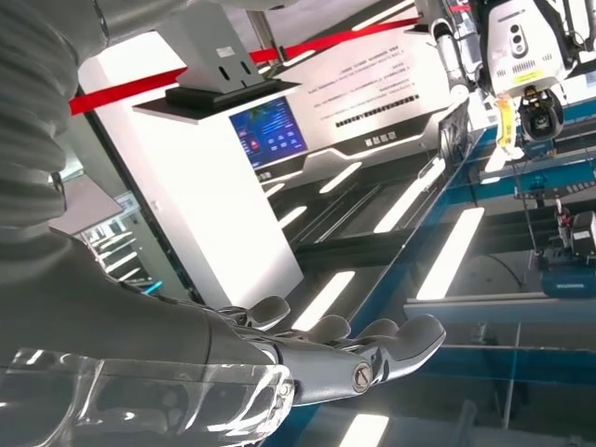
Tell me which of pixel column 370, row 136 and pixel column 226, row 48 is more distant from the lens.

Pixel column 370, row 136.

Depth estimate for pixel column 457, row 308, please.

7.9 feet.

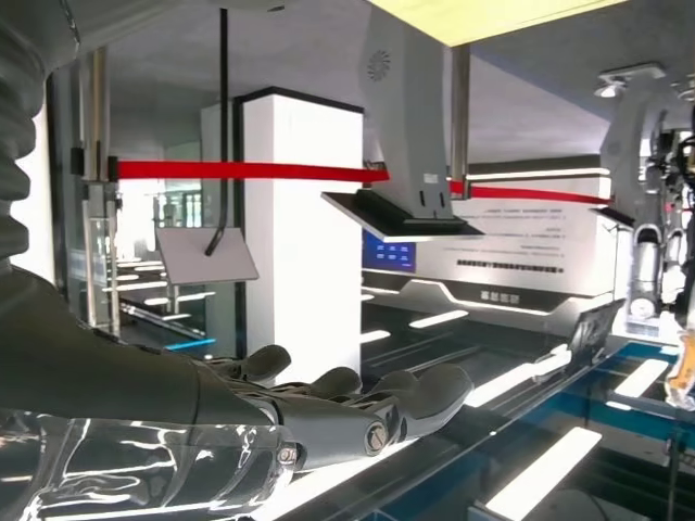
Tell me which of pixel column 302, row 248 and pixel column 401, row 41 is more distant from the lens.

Pixel column 302, row 248.

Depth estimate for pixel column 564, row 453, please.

10.5 feet.

